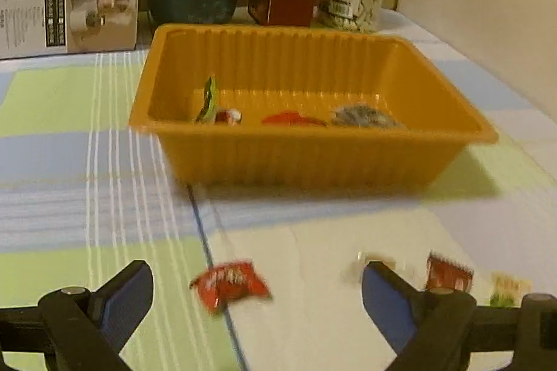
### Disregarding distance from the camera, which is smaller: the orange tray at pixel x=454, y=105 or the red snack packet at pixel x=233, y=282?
the red snack packet

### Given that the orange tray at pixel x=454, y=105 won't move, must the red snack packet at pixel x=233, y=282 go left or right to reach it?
right

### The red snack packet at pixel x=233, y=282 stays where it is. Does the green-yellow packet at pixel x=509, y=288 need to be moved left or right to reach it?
left

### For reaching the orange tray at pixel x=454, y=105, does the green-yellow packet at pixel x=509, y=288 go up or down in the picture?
up

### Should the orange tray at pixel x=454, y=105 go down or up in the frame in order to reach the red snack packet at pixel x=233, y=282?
down

